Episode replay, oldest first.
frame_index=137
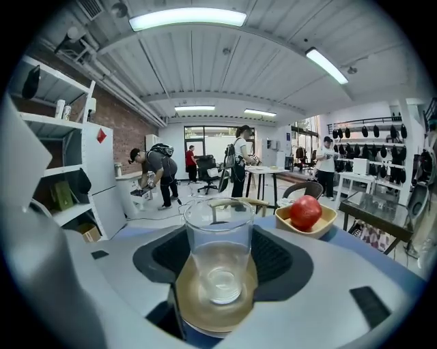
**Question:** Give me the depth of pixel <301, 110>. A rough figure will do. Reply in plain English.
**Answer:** Pixel <301, 110> sits about 300 cm away.

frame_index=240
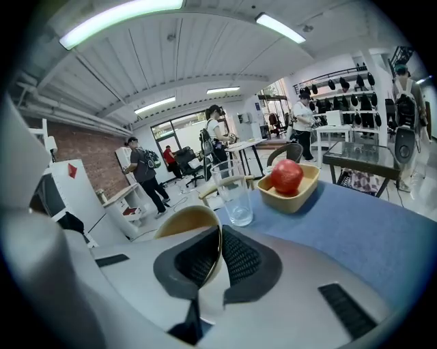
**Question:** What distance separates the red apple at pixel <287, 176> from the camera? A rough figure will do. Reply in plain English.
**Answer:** 20 cm, roughly.

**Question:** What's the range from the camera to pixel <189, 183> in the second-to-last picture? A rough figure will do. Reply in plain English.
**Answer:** Roughly 405 cm.

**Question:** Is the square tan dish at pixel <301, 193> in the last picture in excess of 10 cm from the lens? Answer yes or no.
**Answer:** Yes

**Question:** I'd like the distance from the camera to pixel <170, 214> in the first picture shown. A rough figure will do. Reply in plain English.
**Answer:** Depth: 174 cm.

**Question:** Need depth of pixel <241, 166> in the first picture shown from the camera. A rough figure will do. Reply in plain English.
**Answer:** It's about 159 cm away.

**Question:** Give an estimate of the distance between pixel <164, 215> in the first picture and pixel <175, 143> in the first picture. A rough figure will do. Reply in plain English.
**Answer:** Roughly 349 cm.

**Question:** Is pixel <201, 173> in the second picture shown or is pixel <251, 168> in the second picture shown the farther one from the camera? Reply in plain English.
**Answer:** Pixel <201, 173> in the second picture shown sits farther back.

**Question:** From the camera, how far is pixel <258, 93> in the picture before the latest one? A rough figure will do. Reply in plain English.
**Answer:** Roughly 244 cm from the viewpoint.

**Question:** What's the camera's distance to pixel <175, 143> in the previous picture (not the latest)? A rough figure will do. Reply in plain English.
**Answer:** Its depth is about 426 cm.

